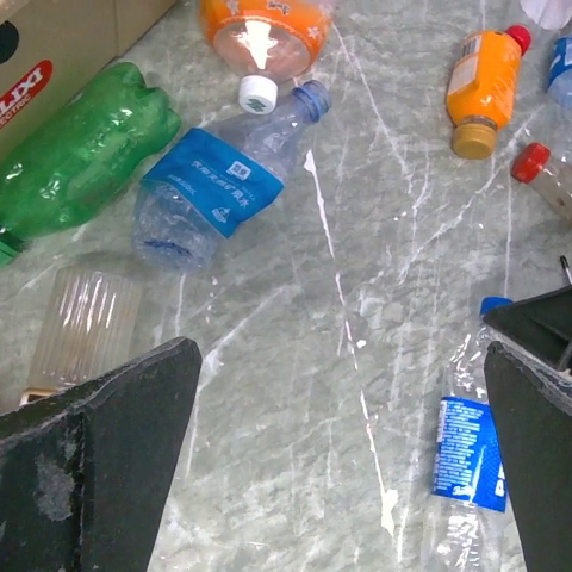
What lateral correction lines the TCP up with the orange bottle near (483, 80)?
118 millimeters to the right.
fingertips to the orange bottle near (483, 80), forward component along the gripper's axis only?
382 millimeters.
